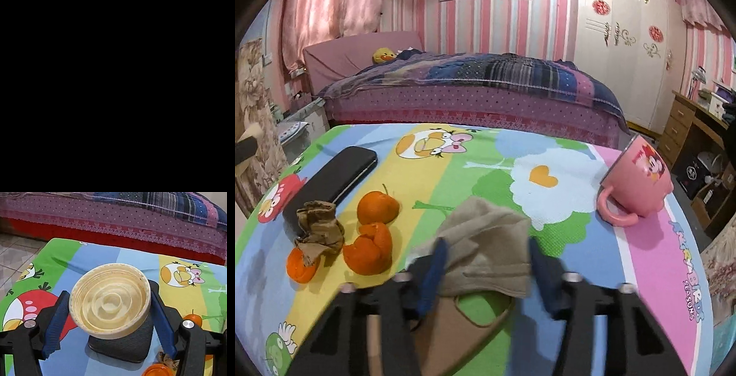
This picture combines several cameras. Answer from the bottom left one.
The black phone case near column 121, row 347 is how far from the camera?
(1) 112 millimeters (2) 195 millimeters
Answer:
(2)
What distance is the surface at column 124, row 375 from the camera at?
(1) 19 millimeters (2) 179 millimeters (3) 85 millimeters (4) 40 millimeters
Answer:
(2)
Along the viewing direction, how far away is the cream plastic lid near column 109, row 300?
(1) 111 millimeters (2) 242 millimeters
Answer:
(1)
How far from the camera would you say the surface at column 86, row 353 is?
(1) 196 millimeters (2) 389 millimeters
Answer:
(1)
